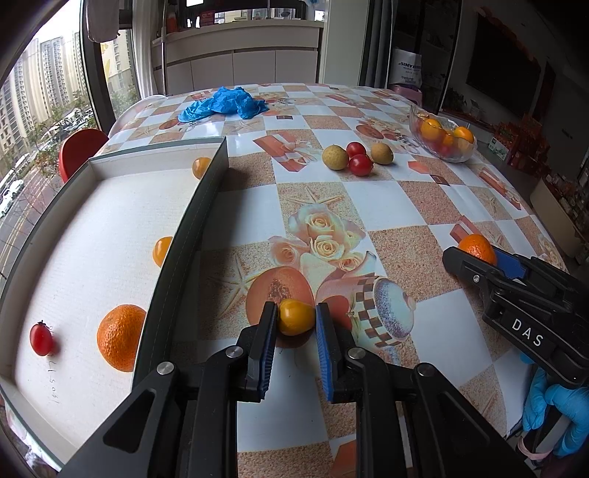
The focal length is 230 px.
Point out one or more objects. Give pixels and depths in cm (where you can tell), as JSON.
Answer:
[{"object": "small yellow kumquat", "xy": [295, 316], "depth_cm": 11.2}, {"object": "tangerine", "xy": [120, 336], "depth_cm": 7.7}, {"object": "red chair", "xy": [79, 149]}, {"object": "white box", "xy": [85, 228]}, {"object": "cherry tomato", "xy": [41, 338]}]

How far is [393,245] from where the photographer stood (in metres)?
0.165

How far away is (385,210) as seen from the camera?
0.189m

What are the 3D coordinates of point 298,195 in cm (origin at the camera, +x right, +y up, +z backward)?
(0.1, 4.8, -19.3)

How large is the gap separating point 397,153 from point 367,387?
29.0cm

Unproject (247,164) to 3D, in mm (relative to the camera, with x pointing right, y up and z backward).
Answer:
(-53, 92, -224)

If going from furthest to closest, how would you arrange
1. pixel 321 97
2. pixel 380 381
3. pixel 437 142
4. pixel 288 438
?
pixel 321 97 > pixel 437 142 > pixel 288 438 > pixel 380 381

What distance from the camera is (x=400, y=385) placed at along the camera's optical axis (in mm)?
63

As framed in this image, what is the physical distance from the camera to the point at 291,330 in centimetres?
11.3

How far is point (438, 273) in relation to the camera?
0.492 feet

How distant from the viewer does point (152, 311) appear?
0.090 m

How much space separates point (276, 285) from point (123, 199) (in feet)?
0.623

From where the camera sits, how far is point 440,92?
4.951 feet

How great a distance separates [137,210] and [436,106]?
8.504 ft

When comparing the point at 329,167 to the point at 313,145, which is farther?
the point at 313,145

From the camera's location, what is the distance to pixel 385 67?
109.8cm

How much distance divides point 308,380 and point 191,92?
0.681m

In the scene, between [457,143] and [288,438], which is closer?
[288,438]
